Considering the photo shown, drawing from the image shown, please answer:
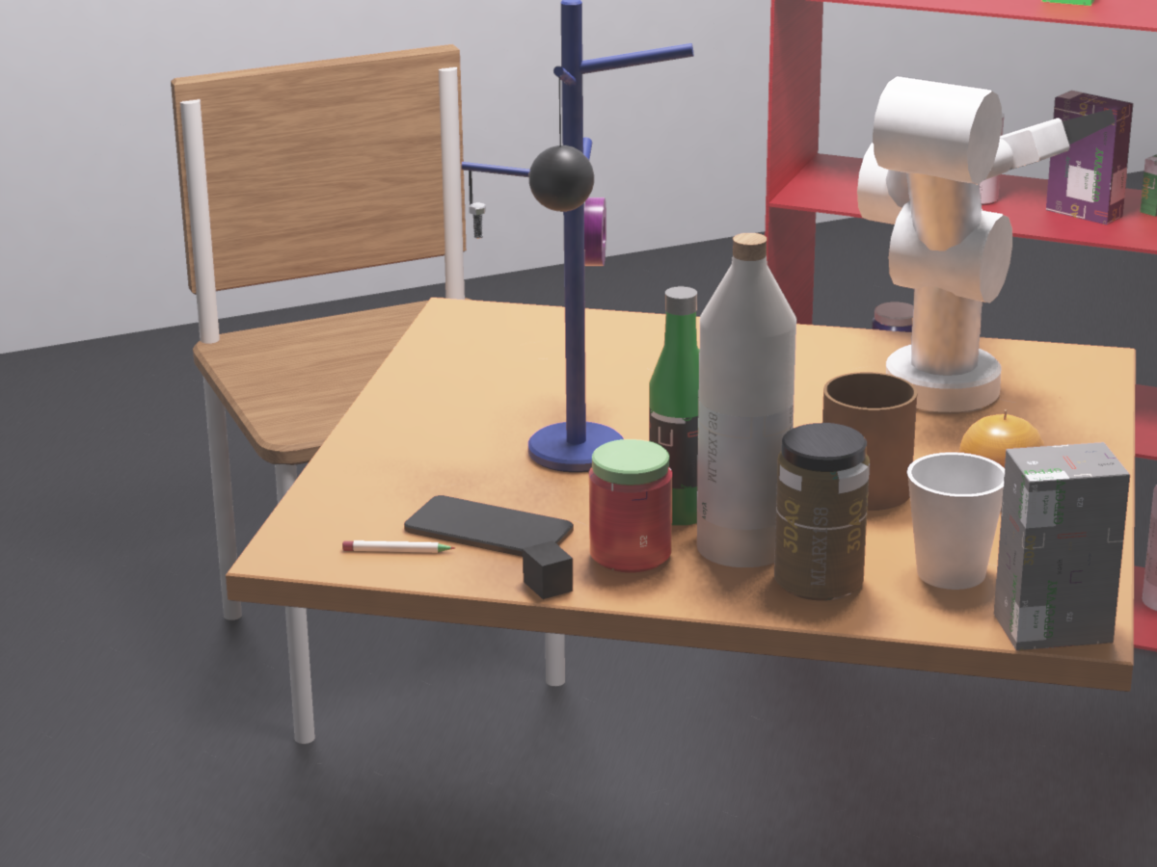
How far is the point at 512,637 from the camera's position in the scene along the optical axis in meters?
3.511

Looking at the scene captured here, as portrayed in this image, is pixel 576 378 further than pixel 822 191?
No

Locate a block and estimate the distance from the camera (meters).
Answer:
(548, 569), 2.116 meters

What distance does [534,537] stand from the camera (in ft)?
7.284

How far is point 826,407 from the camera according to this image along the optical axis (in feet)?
7.445

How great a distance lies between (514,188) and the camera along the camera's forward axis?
4.820 meters

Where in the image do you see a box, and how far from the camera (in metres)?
[1061,545], 1.995 metres

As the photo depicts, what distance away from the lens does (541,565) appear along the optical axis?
2.113m

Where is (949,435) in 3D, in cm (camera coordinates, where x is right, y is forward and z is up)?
(38.8, 243.5, -0.3)

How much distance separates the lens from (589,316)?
2.744m

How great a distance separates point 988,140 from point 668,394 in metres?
0.443

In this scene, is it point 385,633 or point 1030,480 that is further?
point 385,633

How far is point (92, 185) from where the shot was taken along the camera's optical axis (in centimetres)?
446.3

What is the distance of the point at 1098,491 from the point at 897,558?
0.872 feet

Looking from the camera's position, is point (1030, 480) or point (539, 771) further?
point (539, 771)

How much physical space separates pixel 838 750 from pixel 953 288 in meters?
0.979

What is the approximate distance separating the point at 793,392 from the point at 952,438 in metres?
0.354

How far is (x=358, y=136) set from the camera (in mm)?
3350

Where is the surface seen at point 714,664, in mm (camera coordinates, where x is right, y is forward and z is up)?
(201, 3433, -341)
